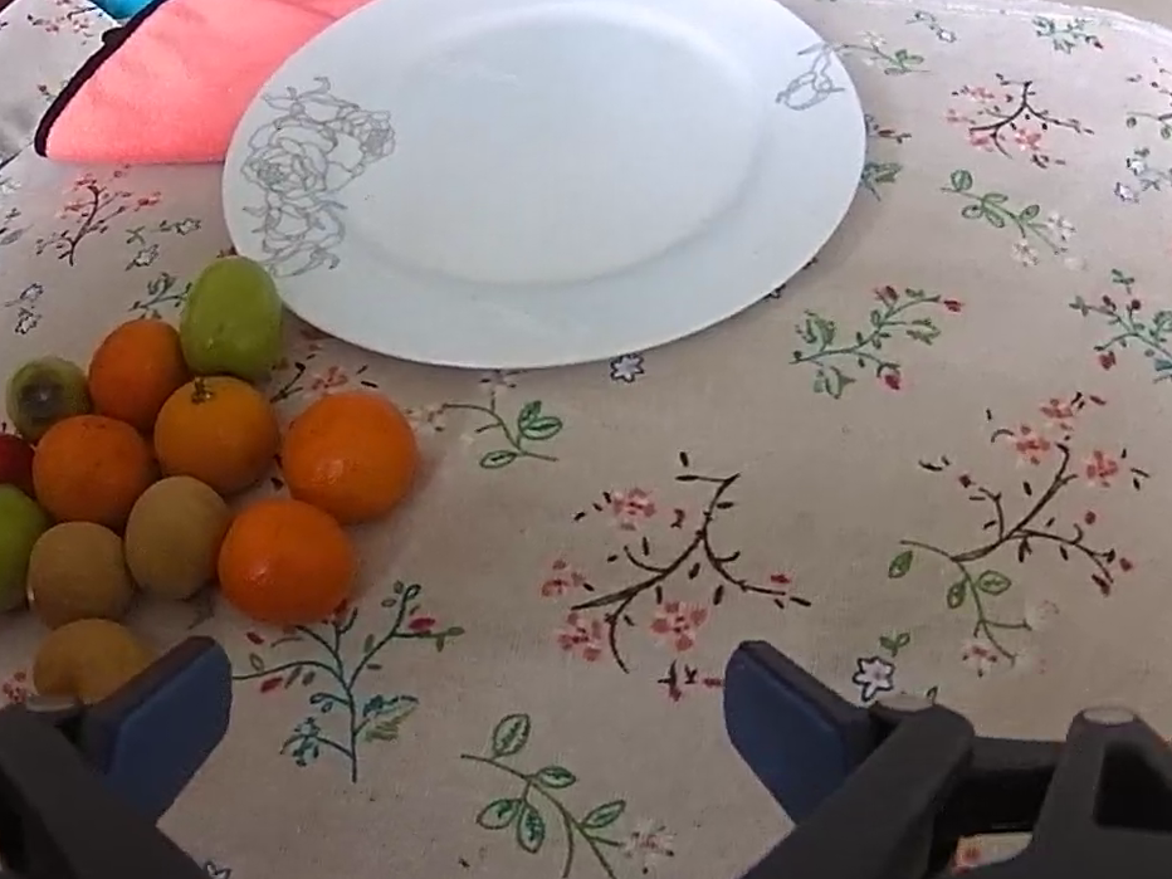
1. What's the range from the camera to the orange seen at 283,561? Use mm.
197mm
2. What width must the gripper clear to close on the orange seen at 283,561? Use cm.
3.0cm
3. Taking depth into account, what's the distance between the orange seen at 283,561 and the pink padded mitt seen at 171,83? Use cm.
23.2cm
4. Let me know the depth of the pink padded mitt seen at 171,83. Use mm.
339mm
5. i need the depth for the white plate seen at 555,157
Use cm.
28.9cm
